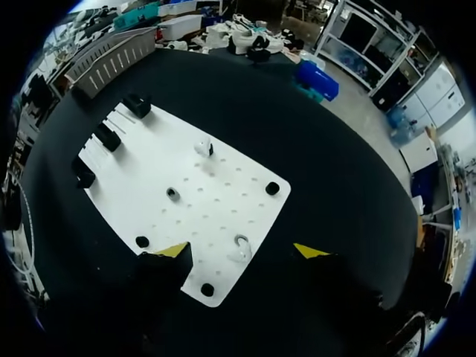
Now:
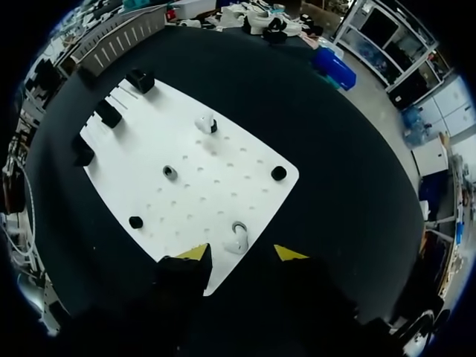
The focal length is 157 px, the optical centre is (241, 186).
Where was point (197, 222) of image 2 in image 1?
[201, 238]
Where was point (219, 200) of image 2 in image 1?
[220, 217]
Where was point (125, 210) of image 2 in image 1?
[130, 230]
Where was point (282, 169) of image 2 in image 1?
[275, 184]
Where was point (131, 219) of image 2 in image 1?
[137, 238]
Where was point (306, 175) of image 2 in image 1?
[297, 187]
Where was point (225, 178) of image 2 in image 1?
[224, 196]
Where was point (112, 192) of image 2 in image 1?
[116, 214]
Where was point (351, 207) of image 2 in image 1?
[342, 212]
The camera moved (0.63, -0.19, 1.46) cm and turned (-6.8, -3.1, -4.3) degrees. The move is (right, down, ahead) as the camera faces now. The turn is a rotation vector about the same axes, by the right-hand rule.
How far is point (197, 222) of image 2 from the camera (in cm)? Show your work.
Same point in image 1: (201, 238)
Lens distortion: small
Corrected for the turn = (201, 238) rotated by (6.8, 3.1, 4.3) degrees = (208, 215)
Parallax in x = 208 - 197 = 11 px
Pixels from centre = 208 - 241 = -33 px
Depth = (focal length * move right - pixels from centre * move ahead) / parallax = (157 * 0.63 - (-33) * 1.46) / 11 = (98.91 - (-48.18)) / 11 = 147.09 / 11 = 13.4 cm
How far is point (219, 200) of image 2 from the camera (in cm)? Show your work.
Same point in image 1: (220, 217)
Lens distortion: small
Corrected for the turn = (220, 217) rotated by (6.8, 3.1, 4.3) degrees = (227, 197)
Parallax in x = 227 - 219 = 8 px, too small to triangulate
Depth ≈ 13.9 cm
